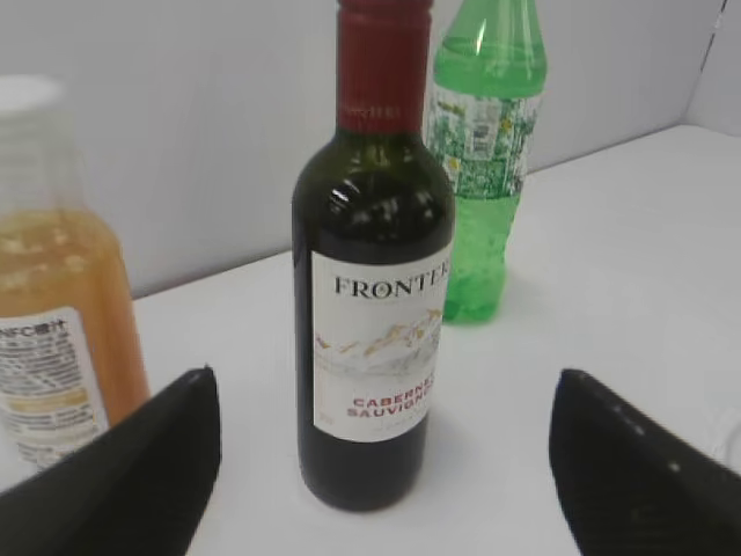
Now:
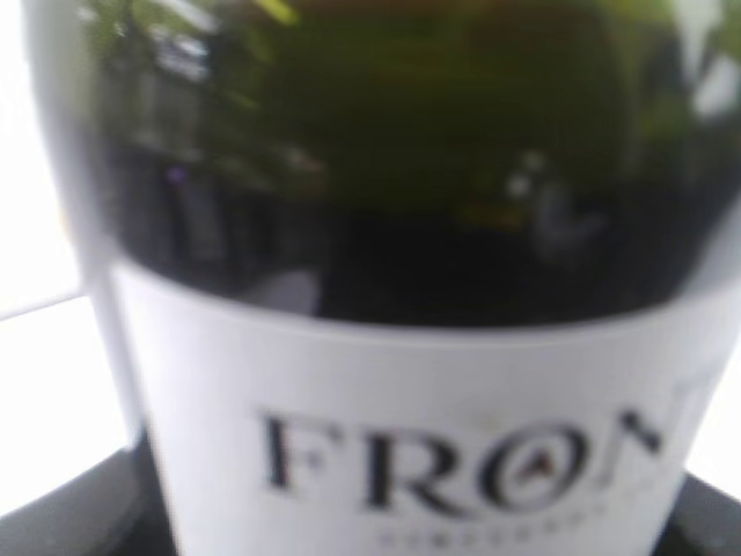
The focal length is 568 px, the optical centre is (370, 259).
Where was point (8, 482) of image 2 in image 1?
out of view
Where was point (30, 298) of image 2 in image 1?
out of view
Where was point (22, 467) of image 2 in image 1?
out of view
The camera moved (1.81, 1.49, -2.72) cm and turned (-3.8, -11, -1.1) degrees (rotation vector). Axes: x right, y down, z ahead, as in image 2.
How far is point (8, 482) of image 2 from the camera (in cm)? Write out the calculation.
Match in image 1: out of view, so can't triangulate
Estimated depth ≈ 26.0 cm
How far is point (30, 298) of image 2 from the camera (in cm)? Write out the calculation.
Match in image 1: out of view, so can't triangulate
Estimated depth ≈ 40.1 cm
